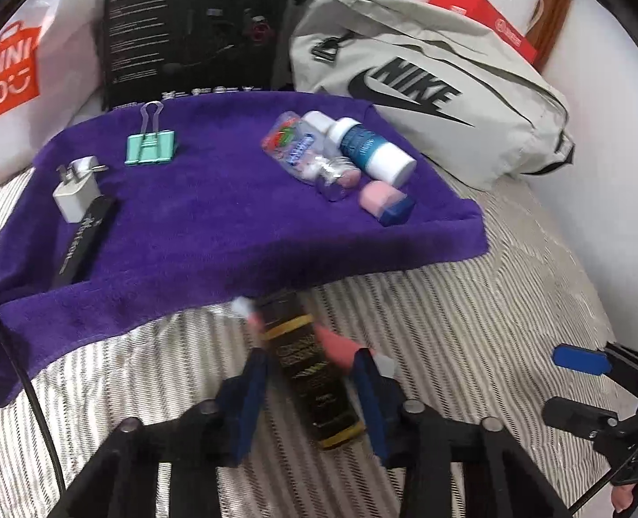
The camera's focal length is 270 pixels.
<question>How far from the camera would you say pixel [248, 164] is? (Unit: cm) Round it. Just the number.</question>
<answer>20</answer>
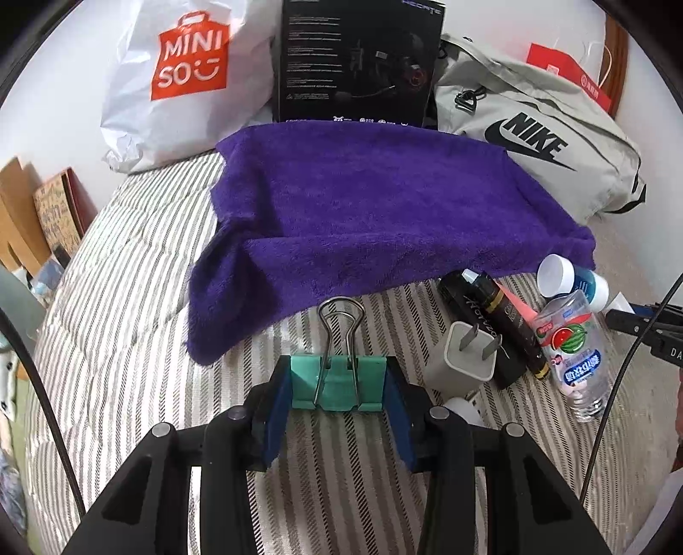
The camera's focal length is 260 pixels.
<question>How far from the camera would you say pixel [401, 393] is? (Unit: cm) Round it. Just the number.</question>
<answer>8</answer>
